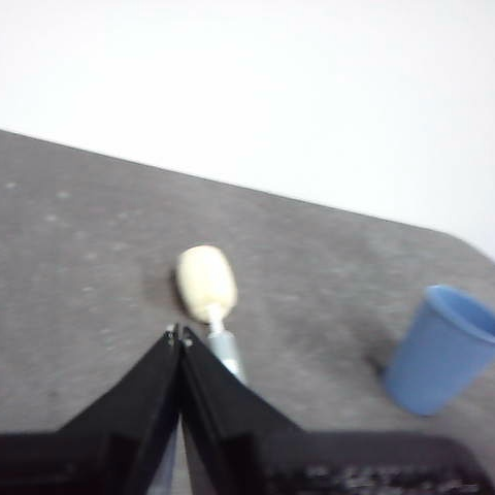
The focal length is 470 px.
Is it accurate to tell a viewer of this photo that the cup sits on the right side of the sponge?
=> Yes.
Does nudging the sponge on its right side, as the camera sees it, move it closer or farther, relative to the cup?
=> Farther.
